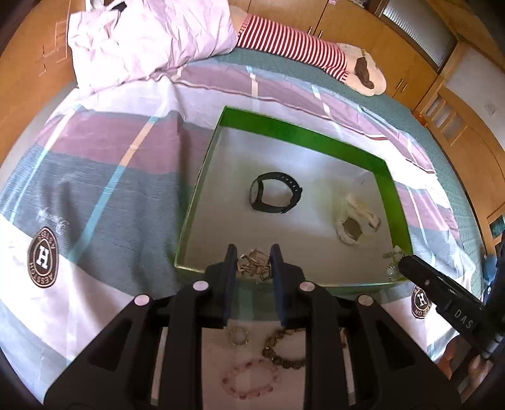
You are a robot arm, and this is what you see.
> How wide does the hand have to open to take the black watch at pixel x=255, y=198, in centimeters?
6.9 cm.
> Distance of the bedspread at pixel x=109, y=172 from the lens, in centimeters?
21.9 cm.
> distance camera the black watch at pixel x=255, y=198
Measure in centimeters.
23.6 cm.
